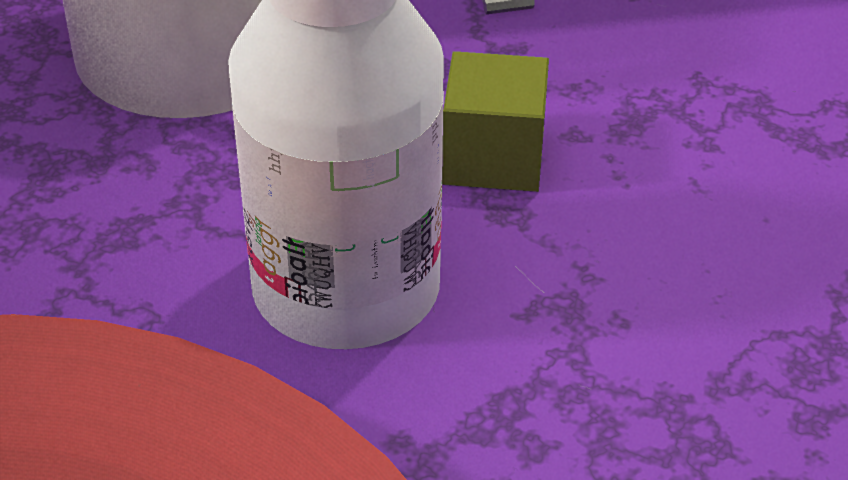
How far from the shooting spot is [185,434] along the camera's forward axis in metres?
0.348

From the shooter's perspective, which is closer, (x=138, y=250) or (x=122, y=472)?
(x=122, y=472)

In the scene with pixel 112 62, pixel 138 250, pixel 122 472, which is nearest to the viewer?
pixel 122 472

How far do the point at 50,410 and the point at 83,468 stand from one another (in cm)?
1.7

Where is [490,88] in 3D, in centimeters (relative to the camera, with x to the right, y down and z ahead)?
(1.9, -4.2, 42.3)

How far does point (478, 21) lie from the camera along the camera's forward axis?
0.495 m

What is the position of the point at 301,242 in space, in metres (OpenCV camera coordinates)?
(-0.030, 0.001, 0.365)

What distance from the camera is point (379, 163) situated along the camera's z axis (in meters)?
0.348

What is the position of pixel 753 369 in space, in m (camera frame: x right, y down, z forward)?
(0.084, 0.033, 0.384)

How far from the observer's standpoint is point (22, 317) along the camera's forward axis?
0.366 meters

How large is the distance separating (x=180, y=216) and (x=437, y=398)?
98 mm

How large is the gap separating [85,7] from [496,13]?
0.136 meters

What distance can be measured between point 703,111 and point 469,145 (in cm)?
8.2

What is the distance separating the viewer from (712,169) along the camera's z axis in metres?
0.441

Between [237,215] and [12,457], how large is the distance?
10.4 centimetres

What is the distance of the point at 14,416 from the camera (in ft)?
1.162

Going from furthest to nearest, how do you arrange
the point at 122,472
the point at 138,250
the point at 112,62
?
the point at 112,62 > the point at 138,250 > the point at 122,472

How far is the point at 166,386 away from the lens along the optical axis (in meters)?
0.354

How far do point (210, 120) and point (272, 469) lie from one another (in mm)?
149

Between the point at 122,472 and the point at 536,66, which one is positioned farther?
the point at 536,66

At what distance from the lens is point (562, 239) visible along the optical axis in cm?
41.9

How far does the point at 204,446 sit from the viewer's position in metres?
0.346

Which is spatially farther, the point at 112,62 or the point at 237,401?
the point at 112,62
